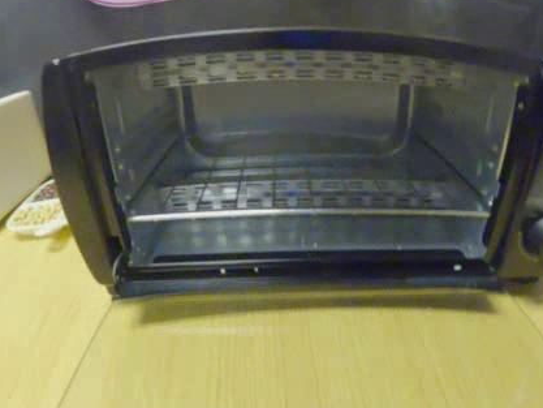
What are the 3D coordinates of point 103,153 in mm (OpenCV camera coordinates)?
(-103, -42, 254)

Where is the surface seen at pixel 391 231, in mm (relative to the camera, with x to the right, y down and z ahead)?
(85, 20, 298)

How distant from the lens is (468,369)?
22.7cm

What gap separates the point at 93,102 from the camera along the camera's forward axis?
23.1cm

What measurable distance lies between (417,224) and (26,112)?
51.1 centimetres

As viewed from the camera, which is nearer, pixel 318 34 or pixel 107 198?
pixel 318 34

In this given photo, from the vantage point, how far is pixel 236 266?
0.948 ft

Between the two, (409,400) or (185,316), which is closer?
(409,400)

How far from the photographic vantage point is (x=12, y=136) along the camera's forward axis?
0.48 meters

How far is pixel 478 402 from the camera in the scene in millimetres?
201

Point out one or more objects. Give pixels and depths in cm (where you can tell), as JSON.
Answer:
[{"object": "small patterned dish", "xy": [38, 214], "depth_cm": 43.1}, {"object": "wire rack", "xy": [296, 194]}]

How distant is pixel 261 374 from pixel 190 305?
9.6 centimetres

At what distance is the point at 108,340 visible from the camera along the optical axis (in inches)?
10.90

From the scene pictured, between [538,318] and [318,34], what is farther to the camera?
[538,318]

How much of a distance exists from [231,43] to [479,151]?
19.3 centimetres

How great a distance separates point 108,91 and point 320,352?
0.756 feet

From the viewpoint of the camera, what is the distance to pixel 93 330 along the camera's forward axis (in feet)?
0.94

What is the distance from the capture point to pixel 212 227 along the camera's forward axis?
30.6cm
